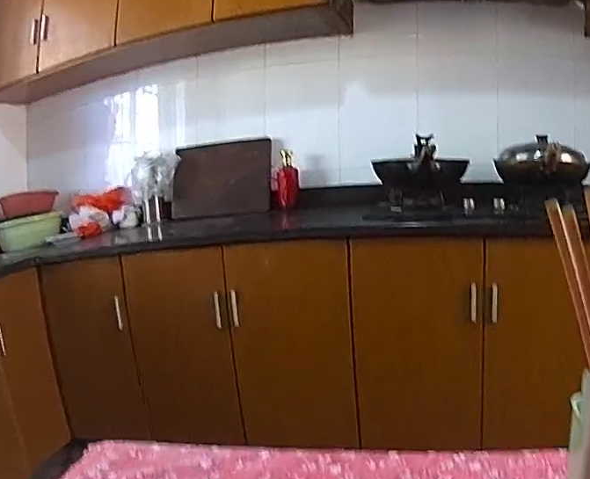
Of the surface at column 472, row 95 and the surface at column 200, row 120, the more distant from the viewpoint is the surface at column 200, row 120.
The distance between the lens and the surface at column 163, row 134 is 229 cm.
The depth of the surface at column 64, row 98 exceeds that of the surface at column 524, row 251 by 104 cm.
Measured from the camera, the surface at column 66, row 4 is 194 cm away.
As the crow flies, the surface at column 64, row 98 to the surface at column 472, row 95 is 186 cm.
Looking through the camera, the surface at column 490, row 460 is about 44 cm away.
